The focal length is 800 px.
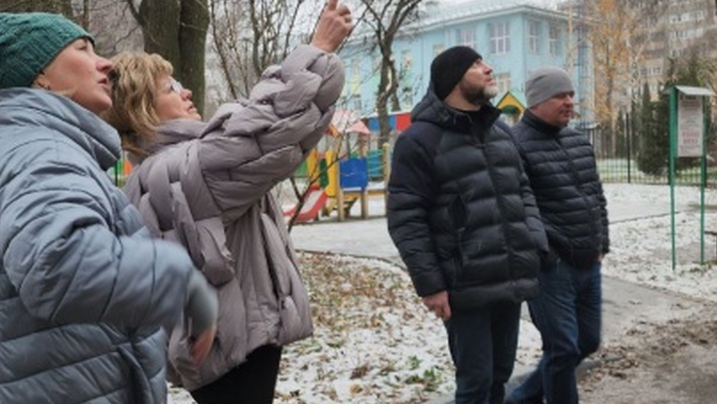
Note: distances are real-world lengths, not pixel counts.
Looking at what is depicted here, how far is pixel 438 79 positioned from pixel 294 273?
1.40 meters

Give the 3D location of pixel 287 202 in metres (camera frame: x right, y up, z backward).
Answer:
(-1.76, 0.00, -19.70)

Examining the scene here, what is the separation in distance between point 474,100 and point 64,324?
2.26 m

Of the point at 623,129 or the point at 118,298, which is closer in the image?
the point at 118,298

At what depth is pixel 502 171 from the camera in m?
3.46

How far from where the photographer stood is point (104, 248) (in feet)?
4.75

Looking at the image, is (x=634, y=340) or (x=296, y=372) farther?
(x=634, y=340)

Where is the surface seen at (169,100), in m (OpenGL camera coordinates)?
(-0.60, 0.32, -2.48)

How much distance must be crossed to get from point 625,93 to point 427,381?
151 feet

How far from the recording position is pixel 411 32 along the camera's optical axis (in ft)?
126

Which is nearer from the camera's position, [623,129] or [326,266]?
[326,266]

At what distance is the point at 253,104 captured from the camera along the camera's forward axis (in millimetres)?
2216

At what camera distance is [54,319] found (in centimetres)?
150

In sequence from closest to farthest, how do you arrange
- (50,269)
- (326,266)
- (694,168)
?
1. (50,269)
2. (326,266)
3. (694,168)

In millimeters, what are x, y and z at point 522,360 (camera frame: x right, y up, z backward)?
(1122, -1087, -5661)

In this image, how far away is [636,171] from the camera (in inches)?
1160

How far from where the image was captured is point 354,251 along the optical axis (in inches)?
464

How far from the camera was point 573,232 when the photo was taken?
13.3 ft

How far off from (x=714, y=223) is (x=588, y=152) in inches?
431

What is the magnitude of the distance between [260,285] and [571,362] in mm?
2078

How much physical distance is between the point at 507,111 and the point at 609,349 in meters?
13.8

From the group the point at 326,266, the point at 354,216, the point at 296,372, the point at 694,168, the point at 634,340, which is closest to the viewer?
the point at 296,372

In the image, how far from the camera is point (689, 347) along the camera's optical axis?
6436 millimetres
